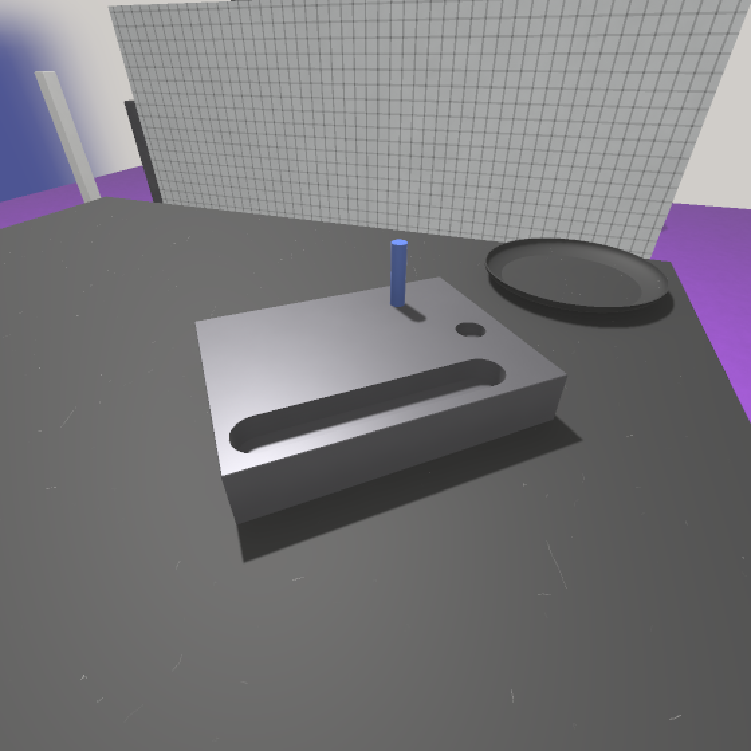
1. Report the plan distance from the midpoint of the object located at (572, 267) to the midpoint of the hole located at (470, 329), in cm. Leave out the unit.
23
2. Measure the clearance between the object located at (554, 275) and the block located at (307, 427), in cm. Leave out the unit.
8
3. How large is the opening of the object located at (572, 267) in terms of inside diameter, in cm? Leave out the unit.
19
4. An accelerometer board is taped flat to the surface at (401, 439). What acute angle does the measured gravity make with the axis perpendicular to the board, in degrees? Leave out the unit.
90
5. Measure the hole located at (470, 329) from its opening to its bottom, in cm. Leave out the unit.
1
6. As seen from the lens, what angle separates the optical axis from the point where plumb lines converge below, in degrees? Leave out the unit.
53
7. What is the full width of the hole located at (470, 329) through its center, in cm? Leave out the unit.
2
